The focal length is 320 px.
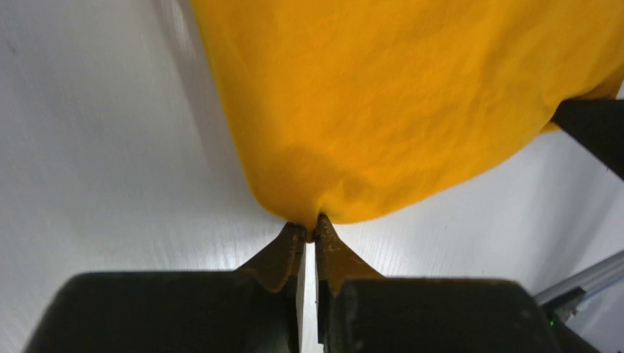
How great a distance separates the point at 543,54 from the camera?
17.0 cm

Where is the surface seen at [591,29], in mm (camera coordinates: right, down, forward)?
(157, -85, 177)

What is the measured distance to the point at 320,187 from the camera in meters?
0.141

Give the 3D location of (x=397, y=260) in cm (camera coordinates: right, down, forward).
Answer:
(5.5, 5.3, 20.7)

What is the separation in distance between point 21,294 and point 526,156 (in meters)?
0.281

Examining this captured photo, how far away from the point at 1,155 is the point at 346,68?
0.115 meters

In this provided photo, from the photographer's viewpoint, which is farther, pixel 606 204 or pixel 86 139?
pixel 606 204

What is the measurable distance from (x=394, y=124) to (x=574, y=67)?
0.128 m

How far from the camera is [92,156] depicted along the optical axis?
0.101 metres

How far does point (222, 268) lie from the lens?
14.6 cm

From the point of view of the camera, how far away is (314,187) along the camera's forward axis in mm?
140

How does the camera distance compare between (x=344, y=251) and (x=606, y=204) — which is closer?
(x=344, y=251)

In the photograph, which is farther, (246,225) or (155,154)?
(246,225)

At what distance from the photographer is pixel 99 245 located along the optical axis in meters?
0.116

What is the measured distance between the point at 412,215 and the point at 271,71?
12.5 centimetres

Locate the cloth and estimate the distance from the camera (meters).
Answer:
(412, 110), 0.147 meters

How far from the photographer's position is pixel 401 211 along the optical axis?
7.25 inches

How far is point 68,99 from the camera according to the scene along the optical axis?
0.302ft
